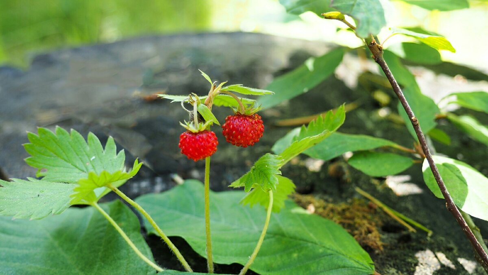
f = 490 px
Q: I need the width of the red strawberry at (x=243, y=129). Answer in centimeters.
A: It measures about 1.2 cm.
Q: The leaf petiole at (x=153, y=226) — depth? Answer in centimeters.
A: 14.4 cm from the camera.
